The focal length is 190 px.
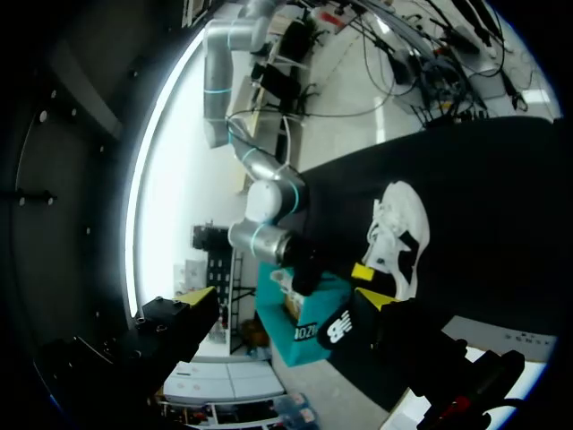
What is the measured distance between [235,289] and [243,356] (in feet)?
4.213

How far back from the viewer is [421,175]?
1.096 ft

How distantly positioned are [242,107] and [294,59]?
1940mm

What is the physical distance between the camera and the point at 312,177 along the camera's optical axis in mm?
798

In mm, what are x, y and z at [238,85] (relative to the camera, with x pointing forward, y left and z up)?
(3012, 966, 2692)

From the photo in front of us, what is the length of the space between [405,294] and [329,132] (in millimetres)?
2194

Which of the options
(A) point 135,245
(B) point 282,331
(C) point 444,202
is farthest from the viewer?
(A) point 135,245

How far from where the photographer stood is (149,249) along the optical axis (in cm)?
260.4

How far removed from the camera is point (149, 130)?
219.6 cm

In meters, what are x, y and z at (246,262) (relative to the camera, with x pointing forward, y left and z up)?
(3.346, 0.732, -0.770)

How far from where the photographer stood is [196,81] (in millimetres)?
2657

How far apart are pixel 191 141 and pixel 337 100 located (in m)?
2.424

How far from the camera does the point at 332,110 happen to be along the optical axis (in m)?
2.031

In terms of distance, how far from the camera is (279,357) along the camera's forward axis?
2.479 m

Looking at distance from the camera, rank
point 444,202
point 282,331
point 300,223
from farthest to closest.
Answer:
point 300,223 → point 282,331 → point 444,202

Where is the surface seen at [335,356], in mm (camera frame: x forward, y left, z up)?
(484, -157, -442)

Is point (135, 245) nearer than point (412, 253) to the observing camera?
No

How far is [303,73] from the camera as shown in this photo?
118.82 inches

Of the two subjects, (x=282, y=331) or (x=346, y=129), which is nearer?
(x=282, y=331)

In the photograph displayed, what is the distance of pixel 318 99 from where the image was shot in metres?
2.384

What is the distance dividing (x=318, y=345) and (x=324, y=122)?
7.922 feet

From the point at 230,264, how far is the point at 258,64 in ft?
9.779
